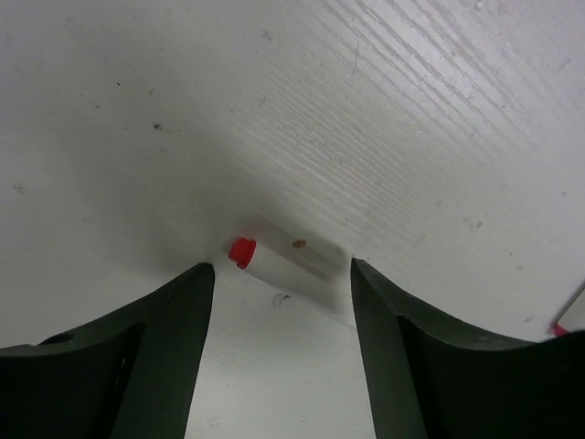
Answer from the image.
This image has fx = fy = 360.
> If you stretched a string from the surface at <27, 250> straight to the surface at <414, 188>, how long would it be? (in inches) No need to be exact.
~6 in
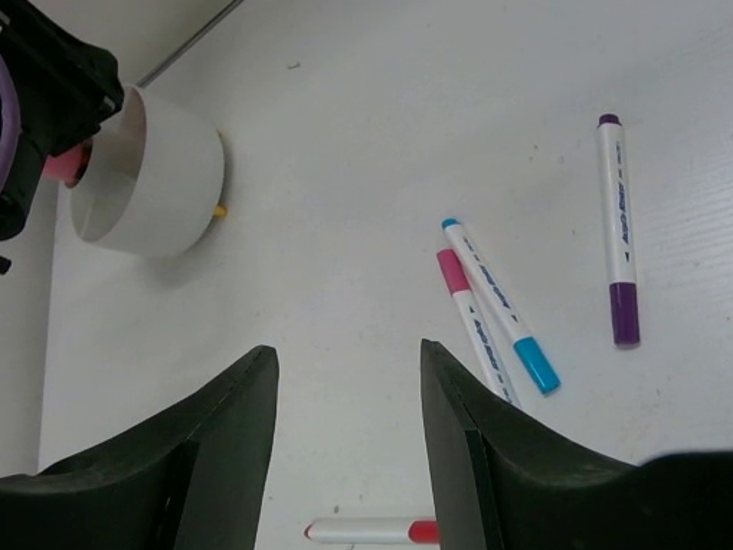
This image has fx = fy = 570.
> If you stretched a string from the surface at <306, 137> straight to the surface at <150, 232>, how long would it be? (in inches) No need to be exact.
~6 in
